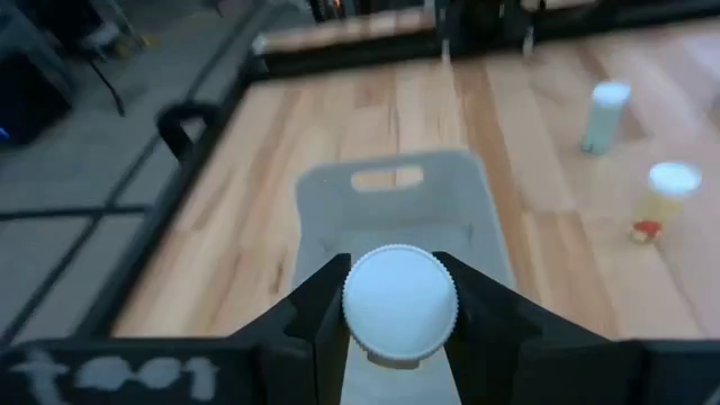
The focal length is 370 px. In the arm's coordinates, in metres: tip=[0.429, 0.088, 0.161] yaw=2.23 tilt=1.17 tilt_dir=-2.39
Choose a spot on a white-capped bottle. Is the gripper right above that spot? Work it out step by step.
White-capped bottle: pixel (401, 306)
Spot straight below the gripper: below the image
Error right in the image ~ 0.002 m
Error up in the image ~ -0.022 m, ignoring height (the point only appears above the landing spot because of the viewpoint)
Image right, in the arm's axes = (cos(yaw), sin(yaw)) = (cos(2.23), sin(2.23)) = (-0.612, 0.790)
Image up, in the arm's axes = (-sin(yaw), cos(yaw)) = (-0.790, -0.612)
Move = error right * image right + error up * image up = 0.002 * (-0.612, 0.790) + (-0.022) * (-0.790, -0.612) = (0.016, 0.015) m
New position = tip + move = (0.429, 0.088) + (0.016, 0.015) = (0.445, 0.103) m
Length of the move = sqrt(0.016**2 + 0.015**2) = 0.022 m
Lined up (within 0.02 m)? 0.022 >= 0.02, so no
